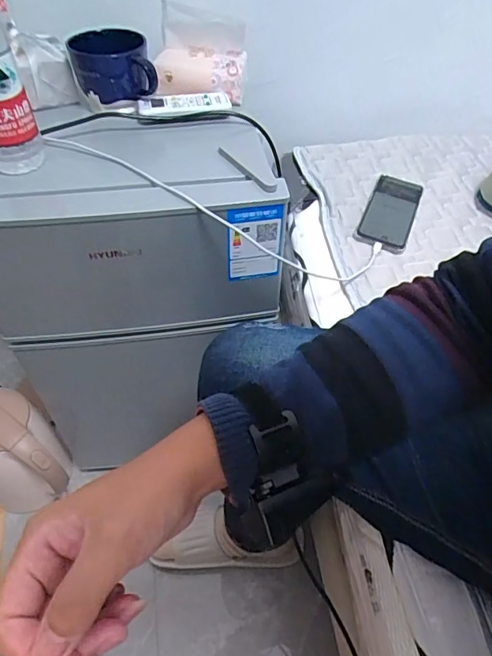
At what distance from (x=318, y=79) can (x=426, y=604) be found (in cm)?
93.4

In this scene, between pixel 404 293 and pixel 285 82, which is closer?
pixel 404 293

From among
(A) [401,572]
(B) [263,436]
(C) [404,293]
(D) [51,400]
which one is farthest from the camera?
(D) [51,400]

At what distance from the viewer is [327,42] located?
0.882m

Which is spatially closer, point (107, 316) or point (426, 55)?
point (107, 316)

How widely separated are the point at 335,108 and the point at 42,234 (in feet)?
2.584

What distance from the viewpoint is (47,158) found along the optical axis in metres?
0.599

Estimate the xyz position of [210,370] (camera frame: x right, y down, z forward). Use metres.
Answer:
(-0.034, 0.041, 0.462)

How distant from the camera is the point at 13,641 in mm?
235

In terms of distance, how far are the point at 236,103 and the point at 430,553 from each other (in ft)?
2.071

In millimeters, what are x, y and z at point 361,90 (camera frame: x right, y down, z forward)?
(255, -524, 1038)

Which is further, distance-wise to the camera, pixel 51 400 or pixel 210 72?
pixel 51 400

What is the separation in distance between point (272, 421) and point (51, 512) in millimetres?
148

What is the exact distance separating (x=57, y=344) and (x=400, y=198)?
1.920 ft

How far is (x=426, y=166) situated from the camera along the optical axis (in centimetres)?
85.6

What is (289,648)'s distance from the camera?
786 mm

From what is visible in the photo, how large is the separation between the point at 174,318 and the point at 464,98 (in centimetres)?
90.2

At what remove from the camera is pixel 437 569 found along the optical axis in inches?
17.48

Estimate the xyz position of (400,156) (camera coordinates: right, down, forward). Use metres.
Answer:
(0.287, -0.318, 0.874)

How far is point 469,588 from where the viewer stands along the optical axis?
437 mm

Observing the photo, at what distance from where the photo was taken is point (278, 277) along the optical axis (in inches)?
24.93

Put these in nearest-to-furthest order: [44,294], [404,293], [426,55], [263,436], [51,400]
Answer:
[263,436]
[404,293]
[44,294]
[51,400]
[426,55]

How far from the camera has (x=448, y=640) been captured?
406 millimetres
